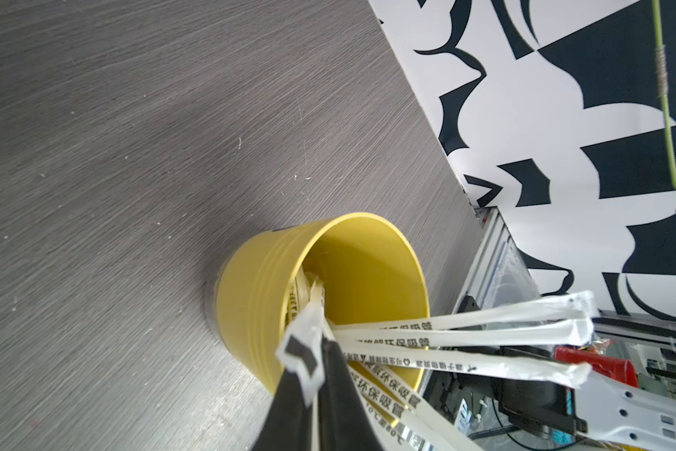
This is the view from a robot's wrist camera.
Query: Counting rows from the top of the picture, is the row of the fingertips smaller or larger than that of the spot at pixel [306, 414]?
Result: Smaller.
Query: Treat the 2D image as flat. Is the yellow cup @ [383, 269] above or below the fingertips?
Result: Above.
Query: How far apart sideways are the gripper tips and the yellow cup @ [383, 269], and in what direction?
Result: Right 5.4 centimetres.
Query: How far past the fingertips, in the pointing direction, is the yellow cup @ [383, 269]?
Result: Approximately 10.5 centimetres.
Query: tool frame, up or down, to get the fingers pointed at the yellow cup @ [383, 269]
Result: Down.
